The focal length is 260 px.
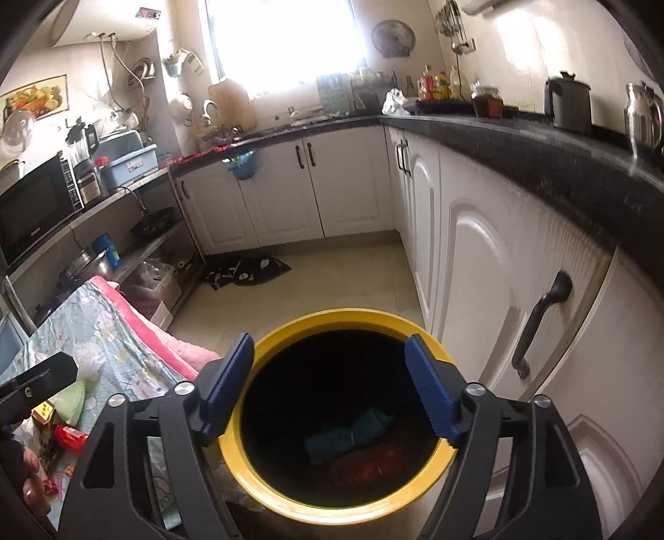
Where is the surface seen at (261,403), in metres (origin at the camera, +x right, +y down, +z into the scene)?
(-0.091, 0.173, 0.296)

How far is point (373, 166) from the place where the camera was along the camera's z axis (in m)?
1.197

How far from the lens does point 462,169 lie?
0.315 metres

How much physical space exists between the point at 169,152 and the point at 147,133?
0.293 m

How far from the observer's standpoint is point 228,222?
4.766 feet

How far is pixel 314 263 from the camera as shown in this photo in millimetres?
1448

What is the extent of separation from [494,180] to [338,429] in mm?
445

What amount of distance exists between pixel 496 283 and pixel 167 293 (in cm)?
141.2

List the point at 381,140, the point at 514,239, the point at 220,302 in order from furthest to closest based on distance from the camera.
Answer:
the point at 220,302 → the point at 381,140 → the point at 514,239

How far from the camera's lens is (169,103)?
3.992 feet

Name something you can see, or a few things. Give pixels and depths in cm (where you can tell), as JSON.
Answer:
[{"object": "blue wad", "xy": [348, 434], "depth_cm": 38.0}, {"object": "yellow bin", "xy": [345, 505]}]

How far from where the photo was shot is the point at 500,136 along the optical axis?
149mm

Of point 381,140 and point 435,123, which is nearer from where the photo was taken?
point 435,123

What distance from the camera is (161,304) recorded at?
1.107 metres

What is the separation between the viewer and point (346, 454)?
349 millimetres

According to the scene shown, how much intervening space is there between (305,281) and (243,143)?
81.1cm

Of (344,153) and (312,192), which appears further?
(312,192)

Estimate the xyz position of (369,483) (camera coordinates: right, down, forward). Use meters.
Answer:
(0.062, 0.333, 0.297)
